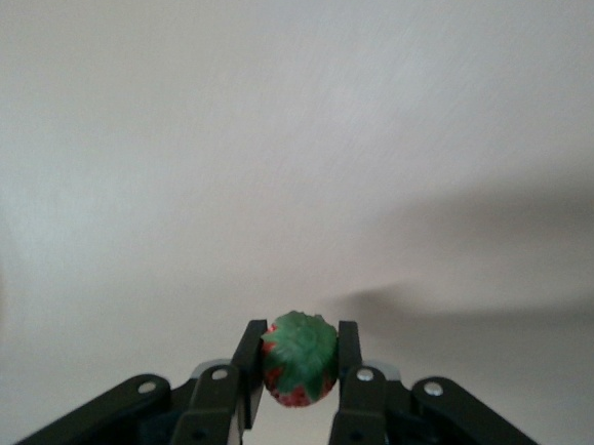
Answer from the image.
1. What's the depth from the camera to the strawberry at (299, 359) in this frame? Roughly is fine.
About 5 inches.
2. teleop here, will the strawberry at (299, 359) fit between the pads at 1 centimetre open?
No
